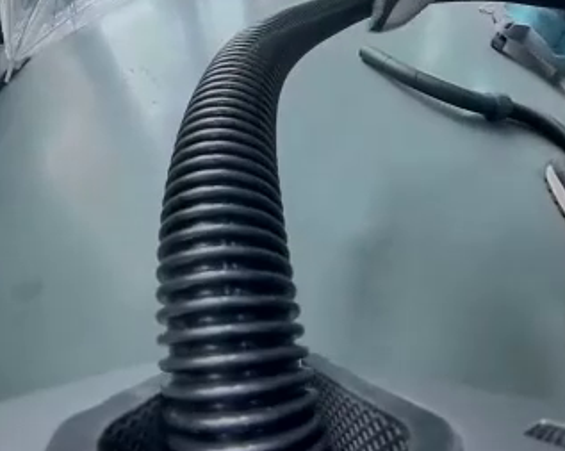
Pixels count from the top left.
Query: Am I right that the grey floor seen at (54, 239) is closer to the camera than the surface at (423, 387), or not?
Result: no
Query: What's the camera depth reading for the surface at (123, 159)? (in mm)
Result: About 349 mm.
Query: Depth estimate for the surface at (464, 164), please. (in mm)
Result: It's 354 mm away.
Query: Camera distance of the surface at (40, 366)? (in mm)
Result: Looks like 218 mm.
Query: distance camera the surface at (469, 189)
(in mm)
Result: Depth: 335 mm.
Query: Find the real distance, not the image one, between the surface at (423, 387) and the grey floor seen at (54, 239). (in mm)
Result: 468 mm
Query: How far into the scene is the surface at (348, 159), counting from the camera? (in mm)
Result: Roughly 354 mm.
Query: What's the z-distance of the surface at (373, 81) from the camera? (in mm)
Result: Estimated at 430 mm.
